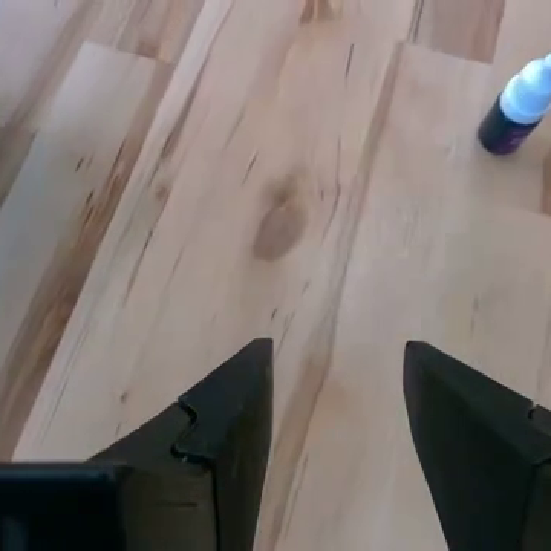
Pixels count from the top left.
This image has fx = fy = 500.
(1) Would you say the loose bottles at (516,112) is left or right of the gripper? Answer in JSON.
Solution: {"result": "right"}
(2) How far forward must the end effector still travel before its fingertips draw level with the loose bottles at (516,112) (cm)? Answer in JSON.
Solution: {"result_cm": 9.6}
(3) need the TCP aimed at the loose bottles at (516,112), camera frame up or down? Answer in JSON.
Solution: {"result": "up"}
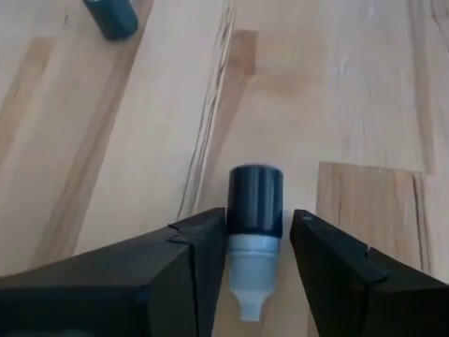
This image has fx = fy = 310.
(4) need the TCP aimed at the small dark-bodied bottle at (255,202), camera frame up or down? Answer in JSON.
Solution: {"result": "up"}
